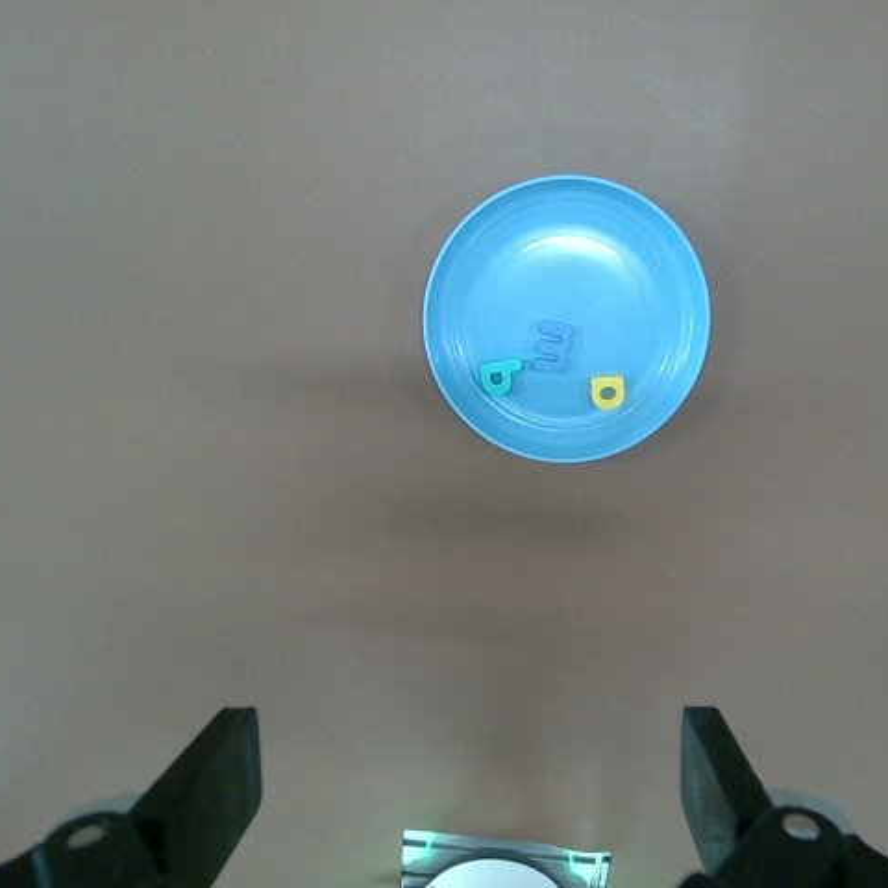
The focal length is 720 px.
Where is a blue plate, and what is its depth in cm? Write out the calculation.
Position in the image: (568, 313)
Endpoints: (424, 319), (709, 319)
Apparent size = 709 − 424 = 285 px
Physical size ≈ 19.6 cm
Distance from the camera = focal length × physical size / apparent size = 720 × 19.6 / 285 = 49.5 cm
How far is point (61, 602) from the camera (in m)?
0.596
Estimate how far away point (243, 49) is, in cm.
46.8
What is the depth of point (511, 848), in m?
0.666
